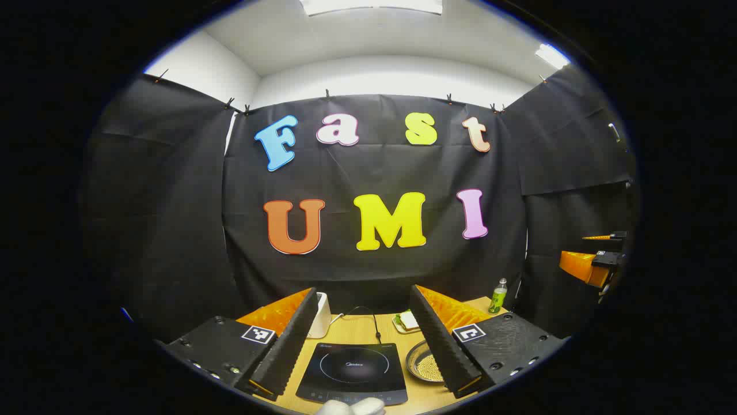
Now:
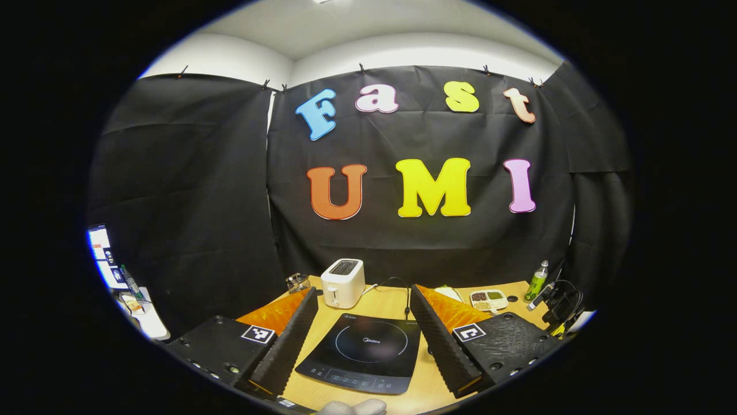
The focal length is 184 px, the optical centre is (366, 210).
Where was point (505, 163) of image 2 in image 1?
[458, 194]
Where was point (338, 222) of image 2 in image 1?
[297, 256]
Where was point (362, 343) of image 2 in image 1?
[346, 367]
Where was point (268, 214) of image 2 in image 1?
[223, 246]
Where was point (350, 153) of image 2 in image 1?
[308, 186]
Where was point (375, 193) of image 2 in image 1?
[334, 228]
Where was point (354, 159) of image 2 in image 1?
[313, 193]
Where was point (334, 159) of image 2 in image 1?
[292, 192]
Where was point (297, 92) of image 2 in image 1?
[259, 115]
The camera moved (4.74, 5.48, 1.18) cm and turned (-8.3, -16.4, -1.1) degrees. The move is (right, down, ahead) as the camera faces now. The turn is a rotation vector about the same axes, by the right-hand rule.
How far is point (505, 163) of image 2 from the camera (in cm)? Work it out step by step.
In image 1: (458, 194)
Lens distortion: too large to triangulate
Estimated depth ≈ 64.7 cm
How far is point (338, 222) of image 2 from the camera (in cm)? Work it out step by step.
In image 1: (297, 256)
Lens distortion: too large to triangulate
Estimated depth ≈ 87.4 cm
